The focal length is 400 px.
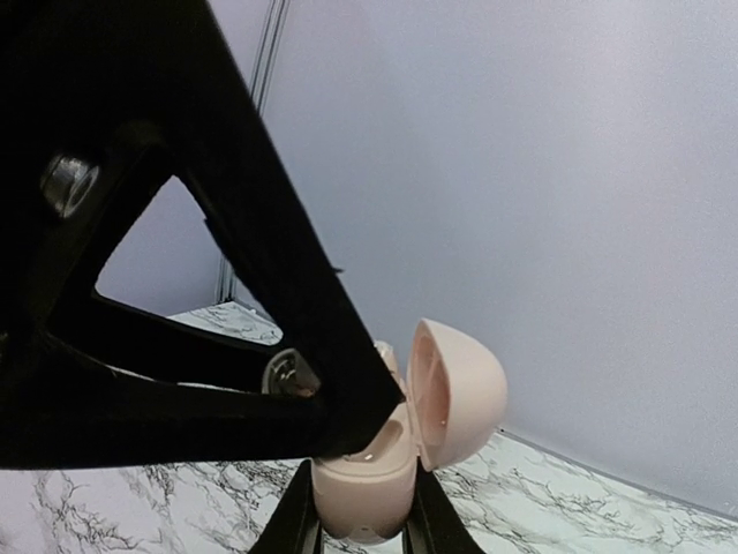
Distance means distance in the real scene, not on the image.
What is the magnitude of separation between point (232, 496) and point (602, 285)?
21.21 inches

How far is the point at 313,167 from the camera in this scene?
2.414ft

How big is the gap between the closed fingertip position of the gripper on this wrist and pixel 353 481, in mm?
36

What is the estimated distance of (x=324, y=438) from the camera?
6.4 cm

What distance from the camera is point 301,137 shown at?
74.5 cm

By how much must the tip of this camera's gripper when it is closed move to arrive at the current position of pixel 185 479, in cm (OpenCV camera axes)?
(-18.5, 16.5, 26.1)

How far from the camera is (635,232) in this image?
0.458 meters

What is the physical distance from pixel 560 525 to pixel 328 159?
0.690m

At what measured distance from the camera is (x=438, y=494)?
74mm

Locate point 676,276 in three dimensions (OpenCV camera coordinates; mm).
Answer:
(441, 3, 429)

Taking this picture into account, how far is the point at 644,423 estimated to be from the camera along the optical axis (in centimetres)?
46.2

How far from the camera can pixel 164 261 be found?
727 millimetres

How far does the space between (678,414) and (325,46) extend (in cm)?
89.1

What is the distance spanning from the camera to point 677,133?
405 millimetres

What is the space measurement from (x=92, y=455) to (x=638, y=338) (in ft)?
2.008

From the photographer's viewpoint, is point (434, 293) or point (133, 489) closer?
point (133, 489)

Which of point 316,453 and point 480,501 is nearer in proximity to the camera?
point 316,453

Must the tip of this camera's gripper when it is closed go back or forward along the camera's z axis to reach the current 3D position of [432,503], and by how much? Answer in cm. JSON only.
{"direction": "back", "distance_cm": 2.3}

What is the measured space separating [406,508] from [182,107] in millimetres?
75

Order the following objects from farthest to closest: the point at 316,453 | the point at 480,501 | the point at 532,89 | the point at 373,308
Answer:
the point at 373,308
the point at 532,89
the point at 480,501
the point at 316,453

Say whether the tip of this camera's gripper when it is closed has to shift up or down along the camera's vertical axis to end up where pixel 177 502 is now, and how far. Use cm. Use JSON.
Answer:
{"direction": "down", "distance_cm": 17.4}

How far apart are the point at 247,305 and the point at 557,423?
0.659 m

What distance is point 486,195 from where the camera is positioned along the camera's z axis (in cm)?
57.2

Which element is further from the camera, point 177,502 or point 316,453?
point 177,502

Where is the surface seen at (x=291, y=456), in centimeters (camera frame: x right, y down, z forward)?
(-1.1, 3.1, 6.1)

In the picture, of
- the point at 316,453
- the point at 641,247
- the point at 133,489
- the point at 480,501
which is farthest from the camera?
the point at 641,247

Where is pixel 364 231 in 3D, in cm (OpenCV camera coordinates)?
(1.1, -7.4, 69.0)
